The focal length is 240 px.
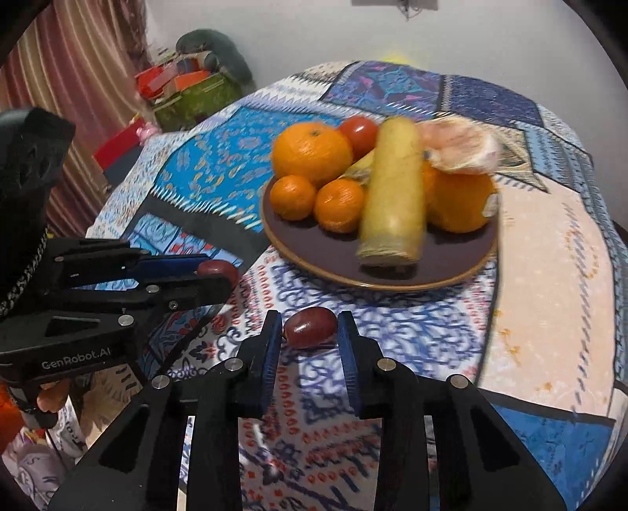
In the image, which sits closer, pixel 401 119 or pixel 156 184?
pixel 401 119

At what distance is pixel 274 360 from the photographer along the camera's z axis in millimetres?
93

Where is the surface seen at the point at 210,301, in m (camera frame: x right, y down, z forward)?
(-0.054, 0.023, 0.129)

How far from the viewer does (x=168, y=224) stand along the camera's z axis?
0.755ft

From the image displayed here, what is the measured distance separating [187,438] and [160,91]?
1.669m

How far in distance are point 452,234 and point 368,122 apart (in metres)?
0.129

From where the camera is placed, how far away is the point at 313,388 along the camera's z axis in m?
0.118

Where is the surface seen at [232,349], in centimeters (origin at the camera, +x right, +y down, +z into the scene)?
(-4.6, 5.5, 13.9)

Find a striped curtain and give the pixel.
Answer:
(70, 70)

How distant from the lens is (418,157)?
127 millimetres

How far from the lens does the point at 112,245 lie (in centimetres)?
12.8

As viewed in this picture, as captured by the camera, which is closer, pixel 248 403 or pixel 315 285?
pixel 248 403

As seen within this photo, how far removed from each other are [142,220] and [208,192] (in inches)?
3.78

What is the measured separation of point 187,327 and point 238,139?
256 millimetres

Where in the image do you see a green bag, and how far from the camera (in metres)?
(196,98), 1.061 metres

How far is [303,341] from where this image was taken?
11.4 cm

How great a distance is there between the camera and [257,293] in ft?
0.533

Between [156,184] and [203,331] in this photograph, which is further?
[156,184]

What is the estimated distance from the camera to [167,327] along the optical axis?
15.2cm
